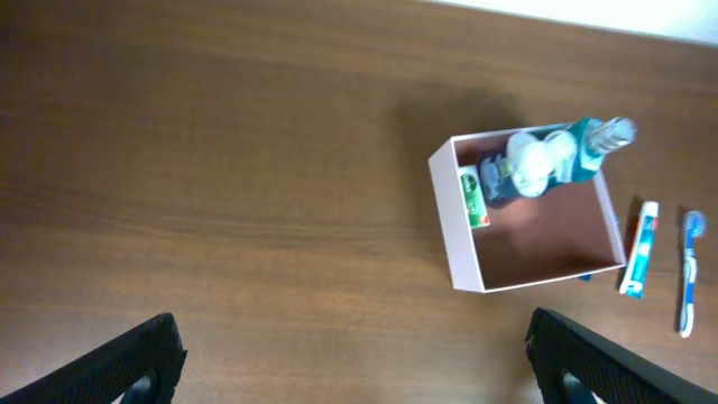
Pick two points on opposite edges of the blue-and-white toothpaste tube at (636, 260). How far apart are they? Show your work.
True size ≈ 14.7 cm
Edges: (630, 295), (649, 201)
Size in pixels = √((649 − 630)² + (295 − 201)²) = 96 px
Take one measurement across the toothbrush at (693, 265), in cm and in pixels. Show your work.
True size ≈ 18.6 cm
Edges: (691, 334), (695, 211)
Size in pixels = √((695 − 691)² + (334 − 211)²) = 123 px
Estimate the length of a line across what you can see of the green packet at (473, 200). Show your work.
True size ≈ 8.8 cm
Edges: (465, 166), (480, 227)
Size in pixels = √((480 − 465)² + (227 − 166)²) = 63 px
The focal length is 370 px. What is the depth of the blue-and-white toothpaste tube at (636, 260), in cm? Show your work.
Depth = focal length × true size / size in pixels = 370 × 14.7 / 96 = 56.7 cm
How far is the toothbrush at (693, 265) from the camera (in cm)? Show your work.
Depth = focal length × true size / size in pixels = 370 × 18.6 / 123 = 56.0 cm
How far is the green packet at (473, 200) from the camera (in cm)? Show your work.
Depth = focal length × true size / size in pixels = 370 × 8.8 / 63 = 51.7 cm
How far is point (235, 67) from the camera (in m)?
0.536
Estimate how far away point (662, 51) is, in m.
0.630
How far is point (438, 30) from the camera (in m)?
0.586
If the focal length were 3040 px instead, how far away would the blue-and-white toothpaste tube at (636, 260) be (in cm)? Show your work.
Depth = focal length × true size / size in pixels = 3040 × 14.7 / 96 = 465.5 cm
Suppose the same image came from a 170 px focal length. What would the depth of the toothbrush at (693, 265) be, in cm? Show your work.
Depth = focal length × true size / size in pixels = 170 × 18.6 / 123 = 25.7 cm
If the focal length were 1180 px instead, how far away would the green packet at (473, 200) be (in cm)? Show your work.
Depth = focal length × true size / size in pixels = 1180 × 8.8 / 63 = 164.8 cm
